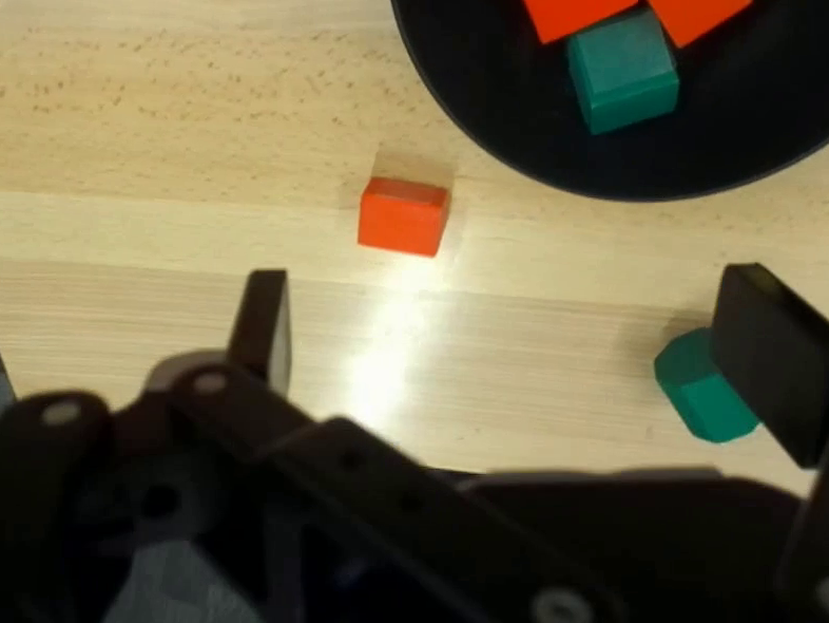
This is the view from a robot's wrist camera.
The distance between the lens and the orange-red block at pixel (406,207) is 346 mm.
In reality, the green block at pixel (621,64) is 34 mm wide.
The depth of the green block at pixel (621,64) is 281 mm.
The actual distance between the orange-red block at pixel (406,207) and the green block at pixel (621,64) is close to 111 mm.
